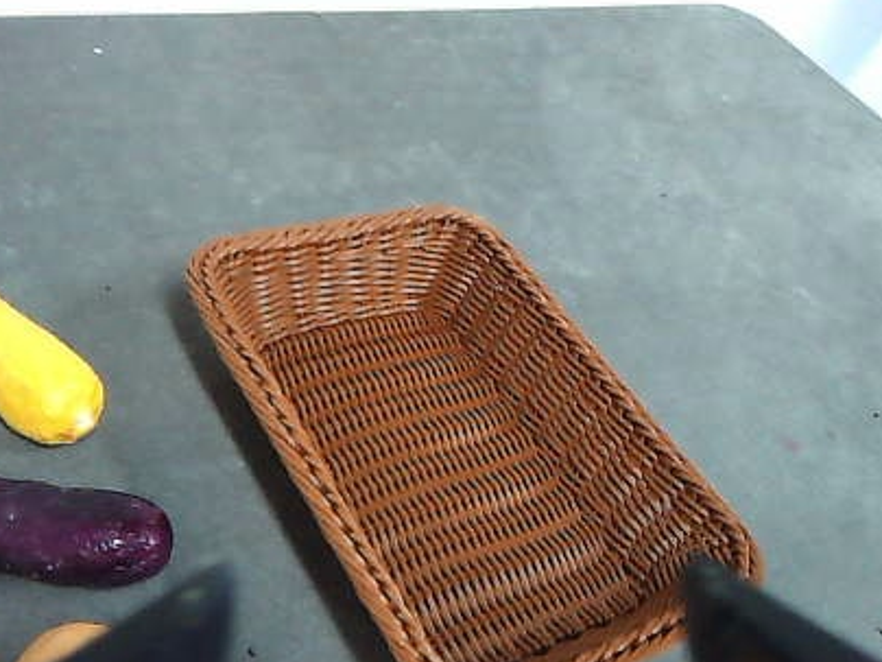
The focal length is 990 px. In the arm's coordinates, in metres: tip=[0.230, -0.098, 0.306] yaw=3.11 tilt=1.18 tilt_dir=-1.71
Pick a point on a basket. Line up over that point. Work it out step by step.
Basket: pixel (474, 468)
Going straight down, the gripper lands: below the picture
Offset right in the picture ≈ 0.084 m
Offset up in the picture ≈ 0.285 m
Picture right, in the arm's axes = (cos(yaw), sin(yaw)) = (cos(3.11), sin(3.11)) = (-1.000, 0.032)
Picture up, in the arm's axes = (-sin(yaw), cos(yaw)) = (-0.032, -1.000)
Move = offset right × picture right + offset up × picture up = 0.084 × (-1.000, 0.032) + 0.285 × (-0.032, -1.000) = (-0.093, -0.282) m
New position = tip + move = (0.230, -0.098) + (-0.093, -0.282) = (0.137, -0.380) m
Distance to move = √((-0.093)² + (-0.282)²) = 0.297 m
Lined up already (within 0.02 m)? 0.297 ≥ 0.02, so no
